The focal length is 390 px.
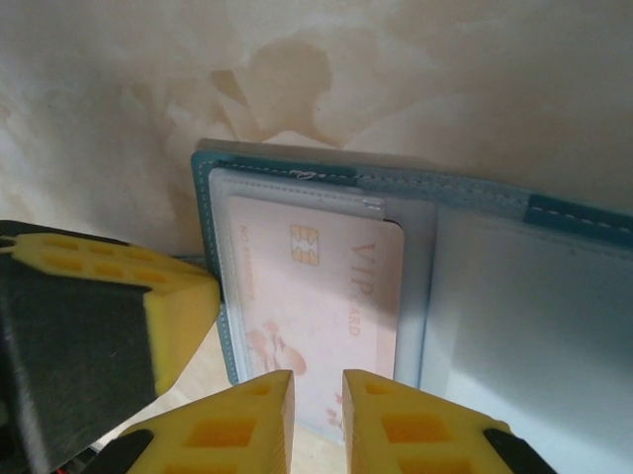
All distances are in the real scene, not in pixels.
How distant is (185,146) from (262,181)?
3.9 cm

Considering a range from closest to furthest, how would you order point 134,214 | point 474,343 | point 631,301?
point 631,301 < point 474,343 < point 134,214

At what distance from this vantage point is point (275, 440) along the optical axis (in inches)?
2.44

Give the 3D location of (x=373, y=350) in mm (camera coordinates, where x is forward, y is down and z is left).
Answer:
(112, 31, -16)

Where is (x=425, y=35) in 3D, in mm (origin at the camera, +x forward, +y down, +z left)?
(85, -45, -24)

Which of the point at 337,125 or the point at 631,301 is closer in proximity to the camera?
the point at 631,301

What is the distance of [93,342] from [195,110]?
75 mm

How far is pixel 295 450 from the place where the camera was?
6.84 inches

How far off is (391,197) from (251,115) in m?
0.049

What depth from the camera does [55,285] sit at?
0.308 feet

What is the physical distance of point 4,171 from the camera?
0.197m

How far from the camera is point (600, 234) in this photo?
0.081 metres

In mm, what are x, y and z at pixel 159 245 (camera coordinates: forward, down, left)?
(160, 2, 65)

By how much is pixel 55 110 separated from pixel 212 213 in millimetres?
90

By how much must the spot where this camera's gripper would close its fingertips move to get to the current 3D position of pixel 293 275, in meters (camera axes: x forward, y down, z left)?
(0.023, -0.025, 0.008)

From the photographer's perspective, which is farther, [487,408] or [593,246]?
[487,408]

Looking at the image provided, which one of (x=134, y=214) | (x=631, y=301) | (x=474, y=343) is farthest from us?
(x=134, y=214)

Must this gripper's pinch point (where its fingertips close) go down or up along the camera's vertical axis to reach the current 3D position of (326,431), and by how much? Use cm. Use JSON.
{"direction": "down", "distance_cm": 3.2}

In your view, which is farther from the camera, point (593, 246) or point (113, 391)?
point (113, 391)

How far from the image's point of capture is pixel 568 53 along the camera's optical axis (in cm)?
7.4

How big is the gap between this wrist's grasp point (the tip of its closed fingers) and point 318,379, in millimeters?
36

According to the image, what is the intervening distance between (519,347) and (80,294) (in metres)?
0.111

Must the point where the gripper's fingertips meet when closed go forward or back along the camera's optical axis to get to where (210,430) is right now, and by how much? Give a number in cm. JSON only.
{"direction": "back", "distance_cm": 2.3}

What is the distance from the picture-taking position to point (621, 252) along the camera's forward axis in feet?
0.260

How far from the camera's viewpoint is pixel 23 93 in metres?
0.163

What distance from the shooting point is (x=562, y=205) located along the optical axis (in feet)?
0.275

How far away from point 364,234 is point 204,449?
0.061m
